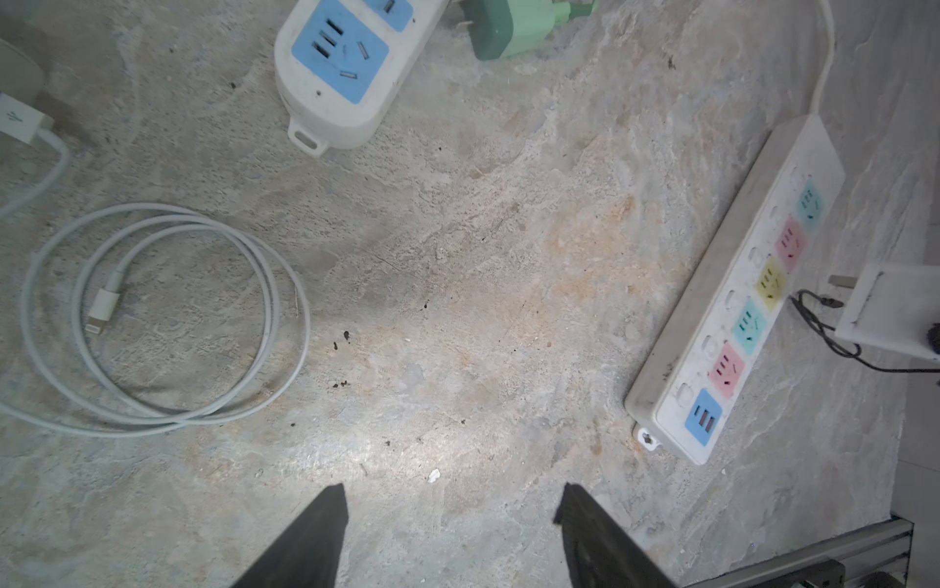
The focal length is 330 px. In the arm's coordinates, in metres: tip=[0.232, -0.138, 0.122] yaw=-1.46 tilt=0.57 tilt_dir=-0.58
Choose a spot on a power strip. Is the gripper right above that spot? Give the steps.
Power strip: at (683, 395)
Where the gripper would land: (387, 390)
Error right in the picture: about 0.221 m
Error up in the picture: about -0.019 m
Picture right, in the arm's axes = (cos(yaw), sin(yaw)) = (cos(-1.46), sin(-1.46)) = (0.111, -0.994)
Picture up, in the arm's axes = (-sin(yaw), cos(yaw)) = (0.994, 0.111)
Move = error right * picture right + error up * picture up = 0.221 * (0.111, -0.994) + (-0.019) * (0.994, 0.111) = (0.006, -0.222) m
Target = tip + move = (0.232, -0.138) + (0.006, -0.222) = (0.238, -0.360) m
Distance to move = sqrt(0.006^2 + (-0.222)^2) = 0.222 m
Lined up (within 0.02 m)? 0.222 >= 0.02, so no
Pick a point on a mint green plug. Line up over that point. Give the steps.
Mint green plug: at (510, 25)
Where the gripper would land: (387, 390)
Error right in the picture: about 0.067 m
Error up in the picture: about 0.196 m
Picture right, in the arm's axes = (cos(yaw), sin(yaw)) = (cos(-1.46), sin(-1.46)) = (0.111, -0.994)
Picture up, in the arm's axes = (-sin(yaw), cos(yaw)) = (0.994, 0.111)
Move = error right * picture right + error up * picture up = 0.067 * (0.111, -0.994) + 0.196 * (0.994, 0.111) = (0.202, -0.045) m
Target = tip + move = (0.232, -0.138) + (0.202, -0.045) = (0.434, -0.183) m
Distance to move = sqrt(0.202^2 + (-0.045)^2) = 0.207 m
Lined up before the move (within 0.02 m)? 0.207 >= 0.02, so no
